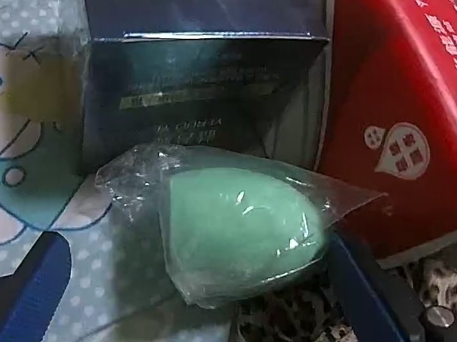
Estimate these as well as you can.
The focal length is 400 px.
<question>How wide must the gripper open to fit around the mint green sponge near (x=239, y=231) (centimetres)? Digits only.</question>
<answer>4.5</answer>
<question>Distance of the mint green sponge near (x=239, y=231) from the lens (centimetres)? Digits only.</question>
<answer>10.3</answer>
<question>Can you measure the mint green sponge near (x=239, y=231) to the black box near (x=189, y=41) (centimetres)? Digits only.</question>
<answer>5.2</answer>
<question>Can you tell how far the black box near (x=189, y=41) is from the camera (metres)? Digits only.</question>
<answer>0.101</answer>
